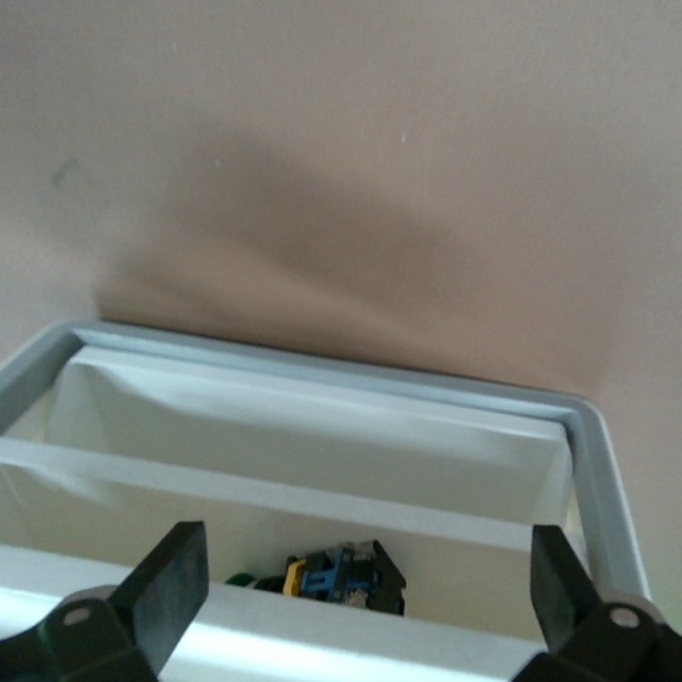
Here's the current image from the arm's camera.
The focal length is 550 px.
> What is the up/down distance the TCP must travel in the tool frame to align with the drawer located at (x=301, y=426)? Tell me briefly.
It's 10mm up.
> The drawer located at (x=301, y=426), left of the hand or right of it? Tell me briefly.
The drawer located at (x=301, y=426)? left.
> Along the approach axis only, how far from the fingertips to the drawer located at (x=301, y=426)? Tell me briefly.
Estimated 125mm.
